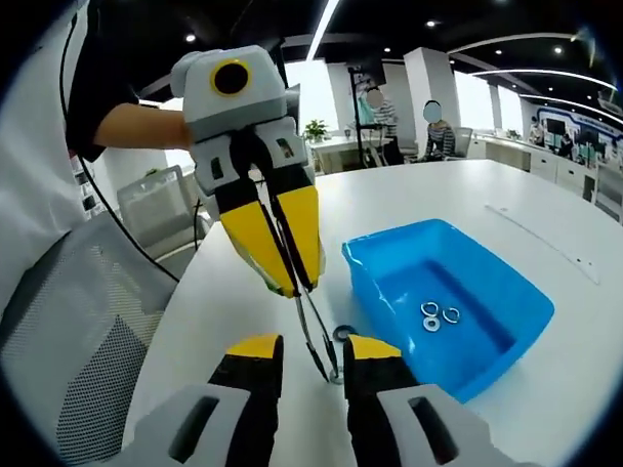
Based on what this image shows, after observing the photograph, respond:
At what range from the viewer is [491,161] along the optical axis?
28.44 inches

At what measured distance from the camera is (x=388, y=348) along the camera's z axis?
0.284ft

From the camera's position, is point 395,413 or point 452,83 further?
point 452,83

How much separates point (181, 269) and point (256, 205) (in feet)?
3.748

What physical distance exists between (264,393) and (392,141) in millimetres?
2598

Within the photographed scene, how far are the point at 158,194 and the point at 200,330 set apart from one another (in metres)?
1.178

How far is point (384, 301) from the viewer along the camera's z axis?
12.8 cm

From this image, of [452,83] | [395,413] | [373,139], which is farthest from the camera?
[452,83]

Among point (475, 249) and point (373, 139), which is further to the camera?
point (373, 139)

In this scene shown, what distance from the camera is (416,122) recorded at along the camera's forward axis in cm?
351.4

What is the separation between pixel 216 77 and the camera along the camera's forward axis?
0.346ft

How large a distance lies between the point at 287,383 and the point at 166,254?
4.197ft

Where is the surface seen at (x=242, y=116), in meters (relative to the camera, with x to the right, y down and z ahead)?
(-0.051, -0.086, 0.136)

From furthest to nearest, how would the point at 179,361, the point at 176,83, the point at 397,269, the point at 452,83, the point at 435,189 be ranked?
the point at 452,83
the point at 435,189
the point at 397,269
the point at 179,361
the point at 176,83

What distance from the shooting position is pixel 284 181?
11.3 cm

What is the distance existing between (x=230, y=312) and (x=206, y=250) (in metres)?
0.189

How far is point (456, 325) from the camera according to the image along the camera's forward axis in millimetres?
143

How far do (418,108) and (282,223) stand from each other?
4.536 metres

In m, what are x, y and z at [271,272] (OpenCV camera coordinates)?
(-0.016, 0.016, 0.085)

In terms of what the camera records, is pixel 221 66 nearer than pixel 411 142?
Yes

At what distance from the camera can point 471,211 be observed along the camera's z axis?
1.062 feet

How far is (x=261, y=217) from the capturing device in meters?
0.097

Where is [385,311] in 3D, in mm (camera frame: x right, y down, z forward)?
(48, 51, 127)
